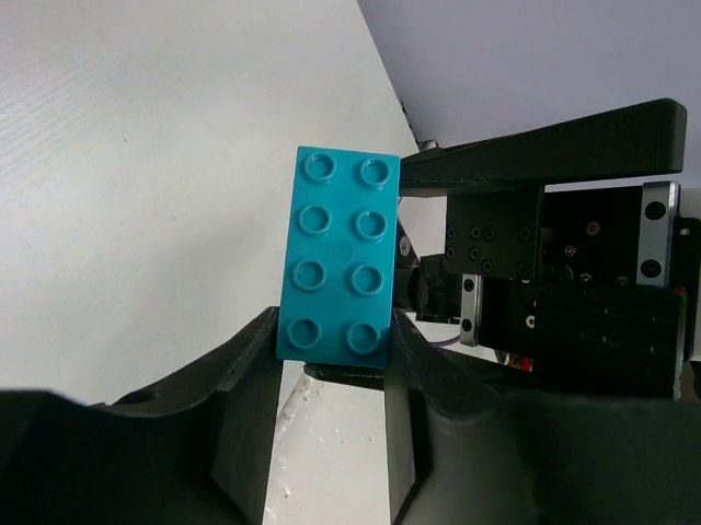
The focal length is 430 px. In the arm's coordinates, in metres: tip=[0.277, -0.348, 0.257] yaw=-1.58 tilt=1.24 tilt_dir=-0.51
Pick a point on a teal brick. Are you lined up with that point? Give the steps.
Teal brick: pixel (337, 257)
Where the gripper would land if it went straight down: (60, 311)
Gap right in the image ≈ -0.016 m, ignoring height (the point only appears right of the landing spot because of the viewpoint)
Gap up in the image ≈ 0.018 m
Image right, in the arm's axes = (cos(yaw), sin(yaw)) = (cos(-1.58), sin(-1.58)) = (-0.009, -1.000)
Image up, in the arm's axes = (-sin(yaw), cos(yaw)) = (1.000, -0.009)
Move = gap right × image right + gap up × image up = -0.016 × (-0.009, -1.000) + 0.018 × (1.000, -0.009) = (0.018, 0.016) m
Target = tip + move = (0.277, -0.348) + (0.018, 0.016) = (0.295, -0.332) m
Distance to move = √(0.018² + 0.016²) = 0.024 m
Lined up (within 0.02 m)? 0.024 ≥ 0.02, so no
